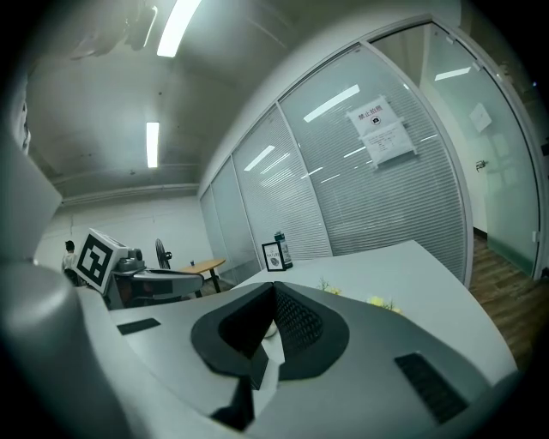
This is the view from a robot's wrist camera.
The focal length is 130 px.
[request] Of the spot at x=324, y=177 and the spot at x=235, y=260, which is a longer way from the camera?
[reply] the spot at x=235, y=260
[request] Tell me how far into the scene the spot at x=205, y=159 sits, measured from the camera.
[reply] about 2.78 m
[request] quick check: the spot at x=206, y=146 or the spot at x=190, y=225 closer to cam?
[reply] the spot at x=206, y=146
